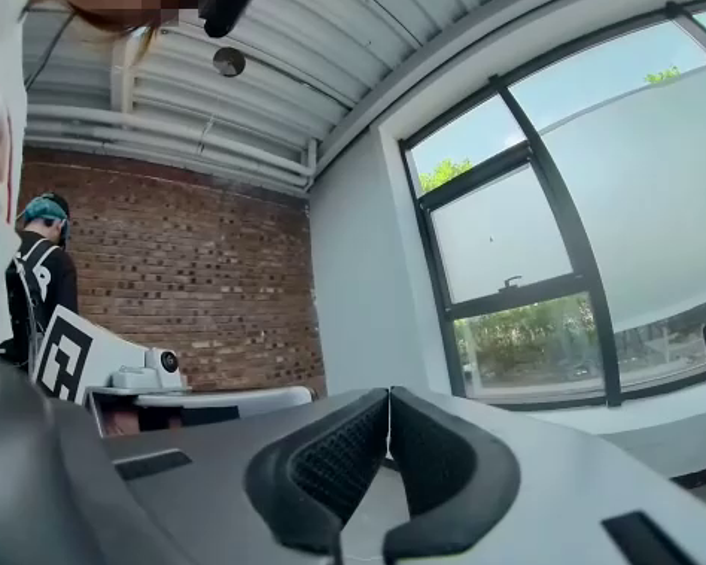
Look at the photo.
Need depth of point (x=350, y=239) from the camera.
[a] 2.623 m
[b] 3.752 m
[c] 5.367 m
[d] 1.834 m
[d] 1.834 m
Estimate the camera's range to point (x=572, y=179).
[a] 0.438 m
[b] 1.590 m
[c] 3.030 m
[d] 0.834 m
[d] 0.834 m
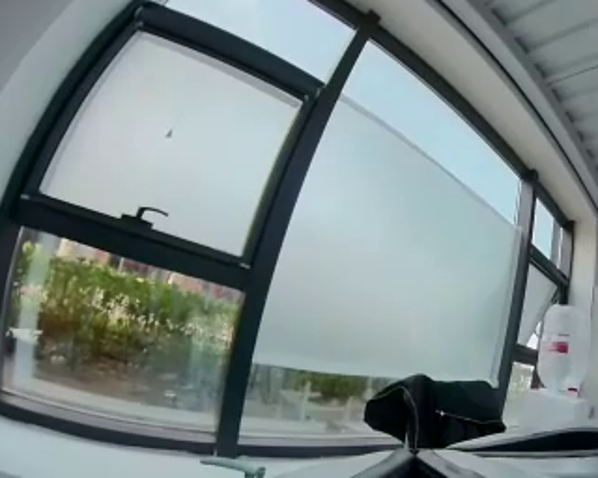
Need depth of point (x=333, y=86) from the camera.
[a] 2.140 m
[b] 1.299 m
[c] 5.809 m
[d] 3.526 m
[b] 1.299 m
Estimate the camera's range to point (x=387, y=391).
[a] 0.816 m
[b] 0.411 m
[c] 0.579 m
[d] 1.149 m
[a] 0.816 m
